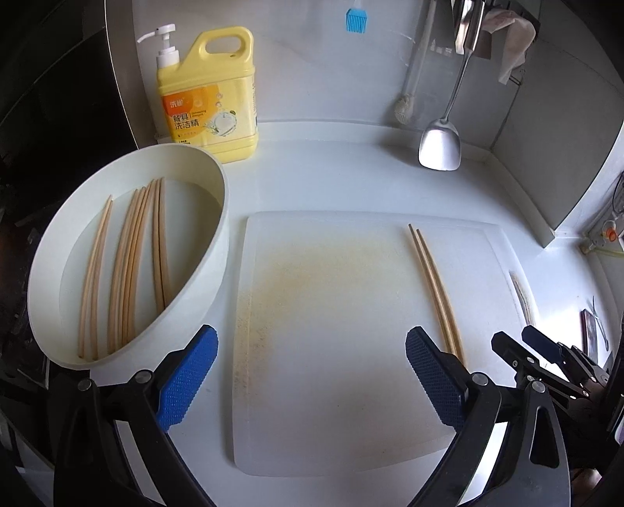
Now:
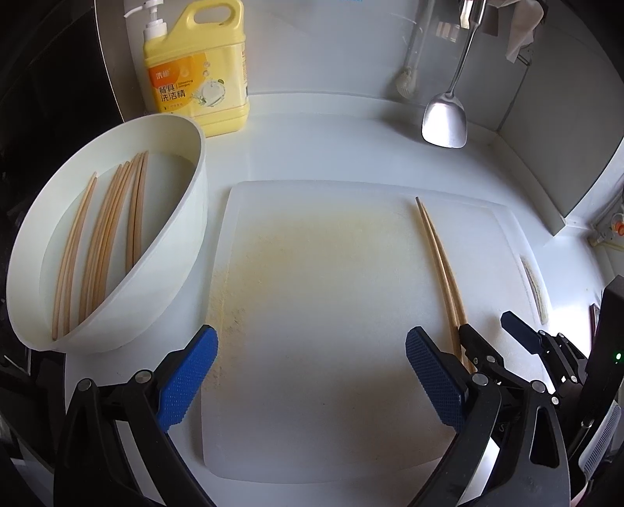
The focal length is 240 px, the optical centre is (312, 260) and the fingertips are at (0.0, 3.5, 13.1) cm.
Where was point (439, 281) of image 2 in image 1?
[433, 300]
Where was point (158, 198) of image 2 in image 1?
[179, 225]
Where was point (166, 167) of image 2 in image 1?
[183, 195]
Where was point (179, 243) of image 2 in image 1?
[209, 271]
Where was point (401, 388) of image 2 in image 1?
[404, 388]
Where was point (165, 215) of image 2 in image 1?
[188, 242]
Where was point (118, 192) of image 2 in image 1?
[138, 217]
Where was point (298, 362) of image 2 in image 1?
[315, 371]
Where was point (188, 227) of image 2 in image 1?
[219, 258]
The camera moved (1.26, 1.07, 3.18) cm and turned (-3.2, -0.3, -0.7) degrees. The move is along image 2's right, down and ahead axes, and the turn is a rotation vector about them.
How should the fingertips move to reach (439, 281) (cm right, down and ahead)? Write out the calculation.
In image 1: (433, 300)
Lens distortion: too large to triangulate
Depth by eye ≈ 19.5 cm
Right of the camera ≈ 11.5 cm
Down from the camera ≈ 1.8 cm
Offset = (right, down, depth) - fingertips = (11.5, 1.8, 19.5) - (0.0, 3.5, 13.1) = (11.5, -1.7, 6.4) cm
Would closing now pinch that exact spot? no
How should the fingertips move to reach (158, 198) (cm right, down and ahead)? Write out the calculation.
In image 1: (179, 225)
Lens distortion: too large to triangulate
Depth by eye ≈ 21.1 cm
Right of the camera ≈ -16.4 cm
Down from the camera ≈ -6.6 cm
Offset = (right, down, depth) - fingertips = (-16.4, -6.6, 21.1) - (0.0, 3.5, 13.1) = (-16.4, -10.1, 8.0) cm
Would closing now pinch that exact spot? no
